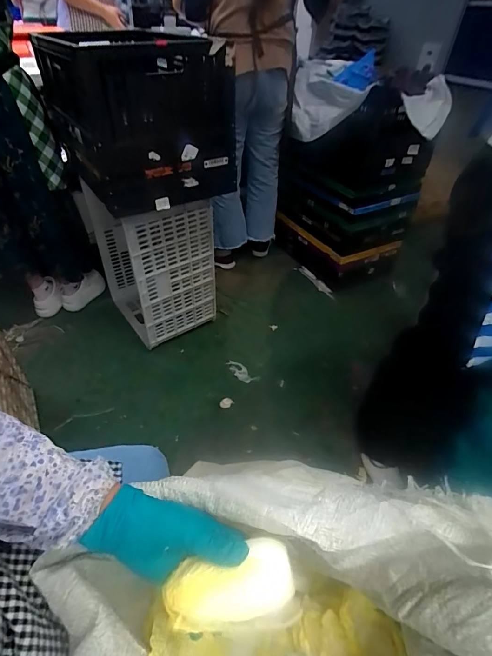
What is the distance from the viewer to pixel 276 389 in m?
1.407

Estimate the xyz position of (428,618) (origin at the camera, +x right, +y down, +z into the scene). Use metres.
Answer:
(0.159, 0.253, 0.320)

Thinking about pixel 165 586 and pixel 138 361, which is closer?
pixel 165 586

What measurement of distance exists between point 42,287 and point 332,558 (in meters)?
1.781

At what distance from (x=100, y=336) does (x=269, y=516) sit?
1.504 metres

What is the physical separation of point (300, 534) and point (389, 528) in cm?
7.7

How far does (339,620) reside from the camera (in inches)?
17.49

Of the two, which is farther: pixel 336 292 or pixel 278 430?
pixel 336 292

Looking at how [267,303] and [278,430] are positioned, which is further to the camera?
[267,303]

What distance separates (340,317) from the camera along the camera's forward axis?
71.51 inches

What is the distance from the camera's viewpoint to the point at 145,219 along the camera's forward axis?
47.34 inches

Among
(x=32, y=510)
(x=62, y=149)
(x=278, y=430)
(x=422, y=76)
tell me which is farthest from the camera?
(x=422, y=76)

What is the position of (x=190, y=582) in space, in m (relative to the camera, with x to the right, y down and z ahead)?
(-0.050, 0.225, 0.315)

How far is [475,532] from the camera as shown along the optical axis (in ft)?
0.982

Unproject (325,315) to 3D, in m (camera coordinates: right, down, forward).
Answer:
(0.400, -0.062, 1.847)

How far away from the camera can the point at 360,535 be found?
1.043 feet

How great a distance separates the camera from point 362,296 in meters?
1.960

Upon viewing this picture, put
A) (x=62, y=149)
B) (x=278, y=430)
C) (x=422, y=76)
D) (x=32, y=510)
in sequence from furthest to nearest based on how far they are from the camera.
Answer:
(x=422, y=76) > (x=62, y=149) > (x=278, y=430) > (x=32, y=510)

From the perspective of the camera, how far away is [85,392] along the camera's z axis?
1.314 m

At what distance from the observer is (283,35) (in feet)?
5.967

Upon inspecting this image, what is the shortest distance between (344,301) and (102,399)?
4.290ft

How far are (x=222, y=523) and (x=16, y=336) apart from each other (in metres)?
1.635

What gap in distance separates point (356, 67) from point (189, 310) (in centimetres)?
167.5
